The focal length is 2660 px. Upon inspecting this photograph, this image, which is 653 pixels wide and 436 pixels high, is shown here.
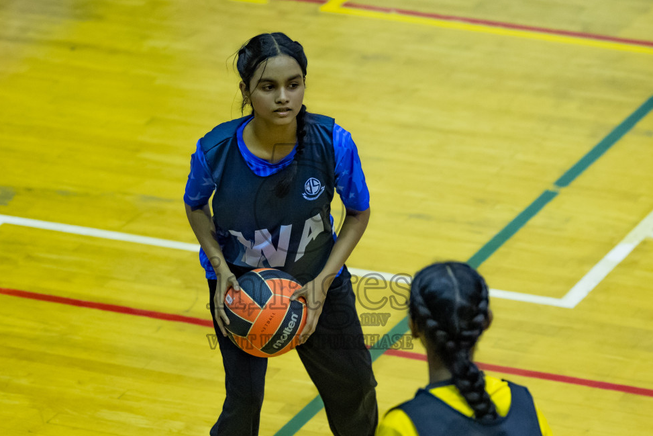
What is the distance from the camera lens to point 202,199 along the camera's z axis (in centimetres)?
894

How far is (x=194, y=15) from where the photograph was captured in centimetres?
2143

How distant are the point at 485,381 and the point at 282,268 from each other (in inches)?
117

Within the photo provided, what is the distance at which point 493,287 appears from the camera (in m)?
13.8

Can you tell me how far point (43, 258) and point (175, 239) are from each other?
0.84 meters

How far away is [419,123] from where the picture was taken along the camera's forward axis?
58.3 feet

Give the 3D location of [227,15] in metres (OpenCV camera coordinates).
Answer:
(-0.79, -1.63, 21.42)

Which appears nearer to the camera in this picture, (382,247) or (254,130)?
(254,130)

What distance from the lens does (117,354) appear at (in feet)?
41.3

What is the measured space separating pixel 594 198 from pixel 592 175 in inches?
22.4

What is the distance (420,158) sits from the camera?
1677 cm

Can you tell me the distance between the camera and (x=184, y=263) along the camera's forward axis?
47.0ft

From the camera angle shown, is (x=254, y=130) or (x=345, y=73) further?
(x=345, y=73)

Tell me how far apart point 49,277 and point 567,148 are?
14.1 ft

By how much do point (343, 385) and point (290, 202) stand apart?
0.95 m

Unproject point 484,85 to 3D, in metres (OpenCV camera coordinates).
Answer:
(1.12, -0.94, 18.96)

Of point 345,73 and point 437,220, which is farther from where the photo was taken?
point 345,73

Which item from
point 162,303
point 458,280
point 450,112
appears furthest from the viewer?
point 450,112

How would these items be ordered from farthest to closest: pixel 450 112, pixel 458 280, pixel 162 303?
pixel 450 112, pixel 162 303, pixel 458 280

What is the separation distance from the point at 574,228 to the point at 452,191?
1.17 metres

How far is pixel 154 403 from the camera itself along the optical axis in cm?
1180

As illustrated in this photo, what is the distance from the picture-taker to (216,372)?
12342 mm

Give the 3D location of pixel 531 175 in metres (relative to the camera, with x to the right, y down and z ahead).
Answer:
(1.25, -0.26, 16.26)
